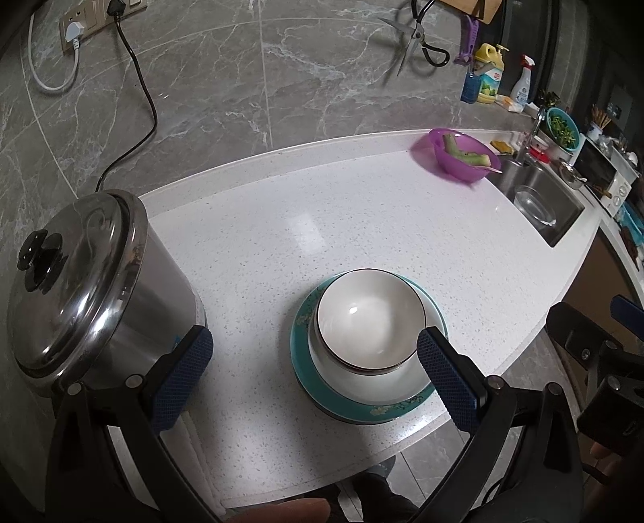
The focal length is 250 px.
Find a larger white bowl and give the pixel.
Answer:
[402, 381]

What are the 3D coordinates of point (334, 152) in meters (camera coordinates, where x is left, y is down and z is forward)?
(-0.040, -0.265, 0.578)

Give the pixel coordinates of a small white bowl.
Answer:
(368,319)

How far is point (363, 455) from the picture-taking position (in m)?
0.21

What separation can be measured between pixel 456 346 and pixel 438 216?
0.27m

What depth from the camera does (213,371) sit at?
27.6cm

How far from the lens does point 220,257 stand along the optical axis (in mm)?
393

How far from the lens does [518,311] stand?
12.21 inches

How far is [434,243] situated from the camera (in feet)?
1.33

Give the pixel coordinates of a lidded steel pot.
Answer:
[81,290]

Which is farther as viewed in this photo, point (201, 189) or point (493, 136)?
point (493, 136)

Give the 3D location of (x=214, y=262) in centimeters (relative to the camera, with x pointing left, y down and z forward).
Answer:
(17.2, 0.6, 38.6)

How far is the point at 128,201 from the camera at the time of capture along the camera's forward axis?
0.737 ft

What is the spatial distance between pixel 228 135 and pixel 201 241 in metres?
0.25

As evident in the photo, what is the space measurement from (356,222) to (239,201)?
0.787 ft

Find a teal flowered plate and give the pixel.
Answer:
(305, 362)

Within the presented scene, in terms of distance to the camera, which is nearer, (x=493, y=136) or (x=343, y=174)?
(x=343, y=174)

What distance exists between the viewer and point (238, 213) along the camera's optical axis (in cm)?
45.9

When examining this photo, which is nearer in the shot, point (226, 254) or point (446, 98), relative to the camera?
point (226, 254)

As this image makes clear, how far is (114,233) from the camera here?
7.53 inches

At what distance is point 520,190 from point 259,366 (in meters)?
1.17
